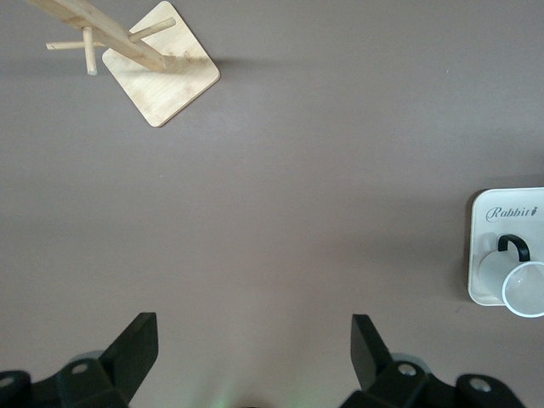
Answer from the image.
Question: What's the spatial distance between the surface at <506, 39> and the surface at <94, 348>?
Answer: 38.4 in

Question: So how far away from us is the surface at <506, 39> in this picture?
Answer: 21.5 in

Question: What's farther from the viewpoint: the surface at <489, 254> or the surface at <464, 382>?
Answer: the surface at <489, 254>

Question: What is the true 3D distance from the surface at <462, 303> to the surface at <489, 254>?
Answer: 4.2 in

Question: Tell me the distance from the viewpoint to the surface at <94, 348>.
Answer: 27.3 in

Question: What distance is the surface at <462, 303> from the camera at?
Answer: 24.6 in

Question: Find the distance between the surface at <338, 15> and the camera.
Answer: 22.0 in

